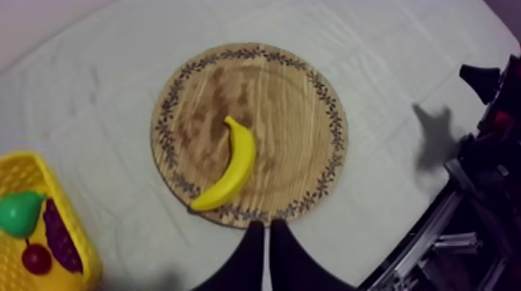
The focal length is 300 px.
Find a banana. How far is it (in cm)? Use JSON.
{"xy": [232, 162], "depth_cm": 44.0}
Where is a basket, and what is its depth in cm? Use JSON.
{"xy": [24, 166], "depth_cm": 34.0}
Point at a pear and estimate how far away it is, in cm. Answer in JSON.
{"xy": [18, 213], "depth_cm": 33.0}
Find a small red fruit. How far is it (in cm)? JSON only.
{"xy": [36, 259], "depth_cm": 33.8}
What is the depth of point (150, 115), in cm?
47.2
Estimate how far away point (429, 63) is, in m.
0.584
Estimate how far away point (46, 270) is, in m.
0.344
